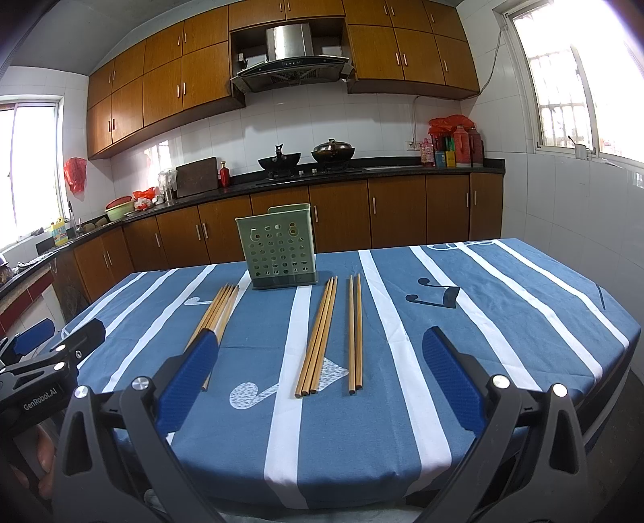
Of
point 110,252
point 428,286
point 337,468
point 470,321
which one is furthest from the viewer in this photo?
point 110,252

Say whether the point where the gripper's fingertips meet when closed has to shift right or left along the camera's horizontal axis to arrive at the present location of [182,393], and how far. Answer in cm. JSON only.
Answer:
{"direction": "left", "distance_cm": 5.2}

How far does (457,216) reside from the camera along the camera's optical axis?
160.8 centimetres

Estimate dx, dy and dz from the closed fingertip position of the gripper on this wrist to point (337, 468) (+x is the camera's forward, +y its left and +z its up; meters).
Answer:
(0.021, -0.012, -0.132)

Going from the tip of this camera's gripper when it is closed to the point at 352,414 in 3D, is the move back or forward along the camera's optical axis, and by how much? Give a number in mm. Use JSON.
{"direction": "forward", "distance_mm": 73}

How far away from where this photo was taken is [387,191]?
1.54 meters

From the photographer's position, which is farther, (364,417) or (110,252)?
(110,252)

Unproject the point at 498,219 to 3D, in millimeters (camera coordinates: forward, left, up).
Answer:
(1620, -1442, 354)

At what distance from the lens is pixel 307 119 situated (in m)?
1.83

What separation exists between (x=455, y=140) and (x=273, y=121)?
152.2 centimetres

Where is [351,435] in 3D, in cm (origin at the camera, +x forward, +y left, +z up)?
(18.0, -2.7, -15.5)

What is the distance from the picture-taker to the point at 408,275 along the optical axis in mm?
459

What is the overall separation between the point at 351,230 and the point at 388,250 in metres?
1.05

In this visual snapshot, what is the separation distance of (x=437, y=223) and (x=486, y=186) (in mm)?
532

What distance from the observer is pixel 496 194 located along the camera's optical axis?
5.077ft

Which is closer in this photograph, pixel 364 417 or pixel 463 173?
pixel 364 417

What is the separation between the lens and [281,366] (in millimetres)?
273

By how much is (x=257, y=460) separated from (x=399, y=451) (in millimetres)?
121

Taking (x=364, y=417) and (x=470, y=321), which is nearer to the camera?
(x=364, y=417)

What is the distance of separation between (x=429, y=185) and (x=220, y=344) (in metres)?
1.63

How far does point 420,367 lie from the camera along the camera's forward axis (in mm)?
246

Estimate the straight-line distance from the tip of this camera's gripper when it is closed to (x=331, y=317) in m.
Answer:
0.23

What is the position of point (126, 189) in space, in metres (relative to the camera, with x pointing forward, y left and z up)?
(1.912, 2.028, 0.760)

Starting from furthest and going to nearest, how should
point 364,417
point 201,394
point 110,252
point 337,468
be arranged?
point 110,252, point 201,394, point 364,417, point 337,468

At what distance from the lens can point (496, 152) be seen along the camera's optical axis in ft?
4.94

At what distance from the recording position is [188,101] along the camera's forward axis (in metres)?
1.38

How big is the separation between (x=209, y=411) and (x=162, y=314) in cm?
27.5
